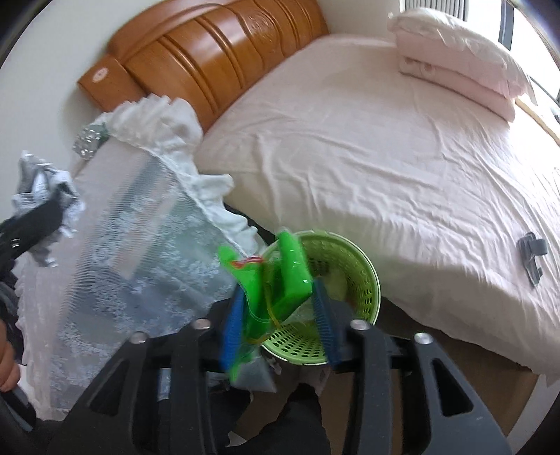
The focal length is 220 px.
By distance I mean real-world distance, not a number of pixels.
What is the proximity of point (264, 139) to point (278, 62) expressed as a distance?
620mm

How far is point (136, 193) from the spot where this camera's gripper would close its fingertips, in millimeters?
232

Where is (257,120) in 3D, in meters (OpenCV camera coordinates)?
(-0.078, -0.387, 0.686)

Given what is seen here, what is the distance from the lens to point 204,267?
37.2cm

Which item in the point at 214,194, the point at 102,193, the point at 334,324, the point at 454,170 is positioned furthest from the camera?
the point at 454,170

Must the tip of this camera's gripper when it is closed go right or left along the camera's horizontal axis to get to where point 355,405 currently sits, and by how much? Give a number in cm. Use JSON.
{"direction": "right", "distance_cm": 2.0}

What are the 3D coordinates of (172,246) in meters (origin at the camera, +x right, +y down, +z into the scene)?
(-0.162, 0.024, 0.300)

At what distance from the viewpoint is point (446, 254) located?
0.37 meters

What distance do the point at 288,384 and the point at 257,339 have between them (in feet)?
2.91

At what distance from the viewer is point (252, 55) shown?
2.373 feet

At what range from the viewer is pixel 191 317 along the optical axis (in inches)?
15.85

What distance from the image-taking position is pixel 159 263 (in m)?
0.29

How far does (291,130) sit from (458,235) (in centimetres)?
56.2

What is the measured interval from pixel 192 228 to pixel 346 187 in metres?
0.36

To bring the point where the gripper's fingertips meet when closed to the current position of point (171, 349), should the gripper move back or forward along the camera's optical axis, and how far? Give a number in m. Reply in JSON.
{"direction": "back", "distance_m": 0.066}

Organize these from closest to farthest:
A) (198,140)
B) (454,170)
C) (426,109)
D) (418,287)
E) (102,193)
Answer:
(102,193)
(198,140)
(418,287)
(454,170)
(426,109)

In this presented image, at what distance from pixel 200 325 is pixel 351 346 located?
5.7cm

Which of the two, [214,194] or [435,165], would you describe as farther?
[435,165]

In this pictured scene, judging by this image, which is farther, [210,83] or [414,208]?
[210,83]

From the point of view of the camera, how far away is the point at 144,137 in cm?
24.9

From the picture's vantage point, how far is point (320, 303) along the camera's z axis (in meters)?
0.09

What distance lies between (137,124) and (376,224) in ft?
1.67

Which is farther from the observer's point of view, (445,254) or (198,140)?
(445,254)

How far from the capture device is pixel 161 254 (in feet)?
0.94

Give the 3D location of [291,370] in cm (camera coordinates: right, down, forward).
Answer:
(5.1, 60.7, 79.3)

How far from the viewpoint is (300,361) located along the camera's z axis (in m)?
0.35

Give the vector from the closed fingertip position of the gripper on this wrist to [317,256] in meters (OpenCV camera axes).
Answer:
(0.096, 0.028, 0.406)
